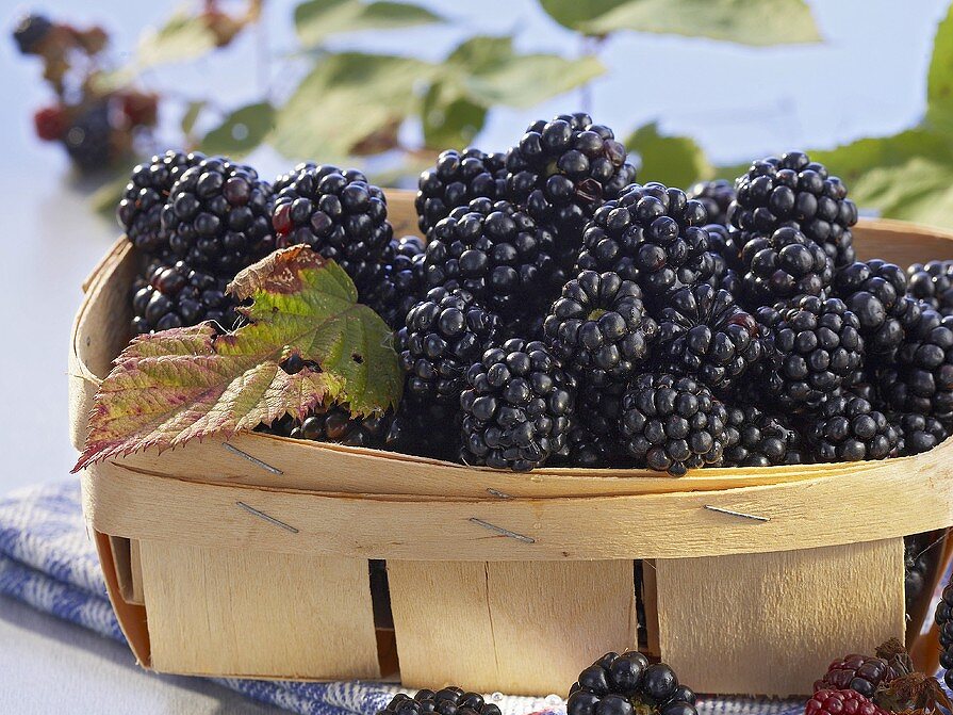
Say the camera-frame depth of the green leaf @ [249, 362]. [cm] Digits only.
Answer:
36.1
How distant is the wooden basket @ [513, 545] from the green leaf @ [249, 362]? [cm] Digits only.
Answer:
6.1
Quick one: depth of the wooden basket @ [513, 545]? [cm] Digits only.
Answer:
34.8
